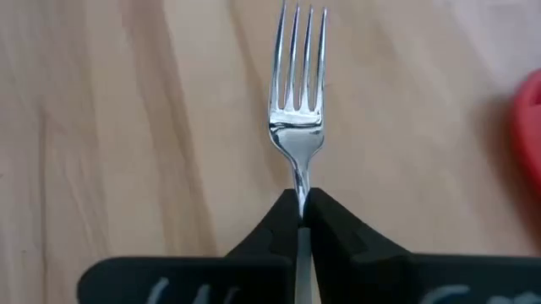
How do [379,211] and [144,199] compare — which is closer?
[144,199]

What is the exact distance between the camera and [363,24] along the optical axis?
0.664 feet

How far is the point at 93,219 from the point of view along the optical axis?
127 mm

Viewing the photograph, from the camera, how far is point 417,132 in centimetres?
17.8

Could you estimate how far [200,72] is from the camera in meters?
0.16

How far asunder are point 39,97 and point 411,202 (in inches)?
8.40

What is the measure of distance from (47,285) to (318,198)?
121 millimetres

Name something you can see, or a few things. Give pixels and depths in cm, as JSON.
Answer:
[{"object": "fork", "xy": [297, 128], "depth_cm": 12.4}]

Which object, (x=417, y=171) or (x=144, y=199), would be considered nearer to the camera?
(x=144, y=199)

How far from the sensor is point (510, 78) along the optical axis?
0.695 feet

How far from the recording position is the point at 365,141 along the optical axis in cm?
16.8

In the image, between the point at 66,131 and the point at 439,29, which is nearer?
the point at 66,131

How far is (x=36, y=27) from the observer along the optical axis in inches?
6.09

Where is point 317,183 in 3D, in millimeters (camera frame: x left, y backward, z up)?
(-26, -153, -17)

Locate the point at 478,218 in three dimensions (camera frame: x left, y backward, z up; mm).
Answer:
(-126, -164, -40)

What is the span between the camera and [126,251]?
12.5 cm

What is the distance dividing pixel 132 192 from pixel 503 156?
23.3 centimetres

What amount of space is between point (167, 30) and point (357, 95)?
0.13 m
